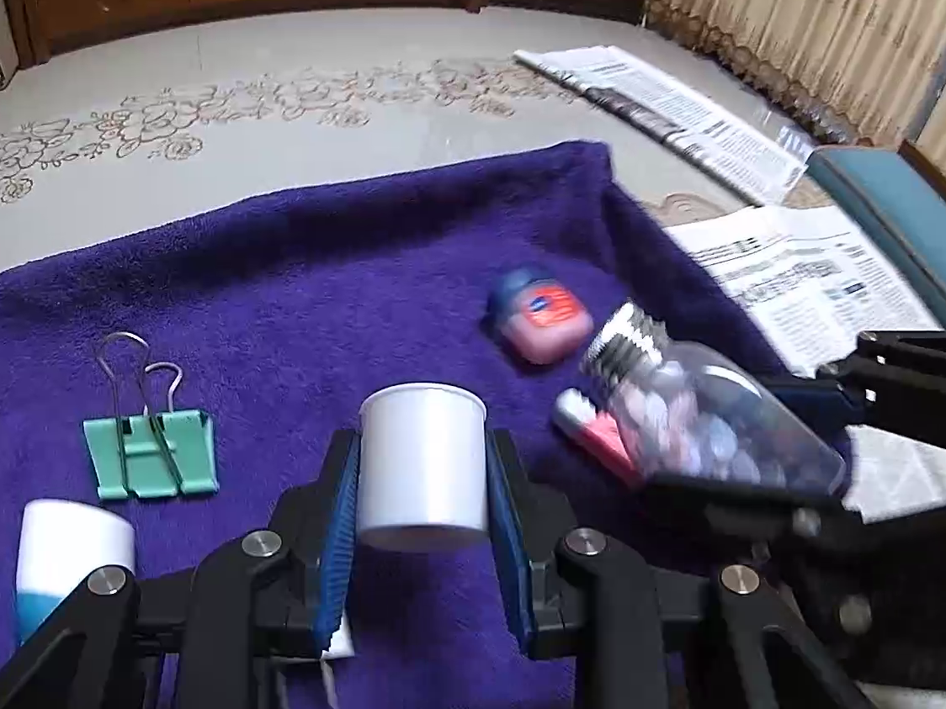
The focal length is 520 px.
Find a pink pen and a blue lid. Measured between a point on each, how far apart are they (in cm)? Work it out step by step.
Pink pen: at (597, 433), depth ≈ 17.0 cm
Blue lid: at (514, 287), depth ≈ 20.1 cm
Difference across the image ≈ 5.8 cm
Depth difference = 20.1 - 17.0 = 3.1 cm
Total distance = √(difference across the image² + depth difference²) = √(5.8² + 3.1²) = 6.6 cm
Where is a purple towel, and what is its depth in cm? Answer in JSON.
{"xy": [294, 303], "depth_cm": 20.6}
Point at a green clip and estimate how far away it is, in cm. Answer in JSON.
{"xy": [149, 454], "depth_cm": 14.1}
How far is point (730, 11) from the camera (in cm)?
182.9
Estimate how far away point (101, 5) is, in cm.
128.5
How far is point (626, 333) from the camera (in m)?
0.13
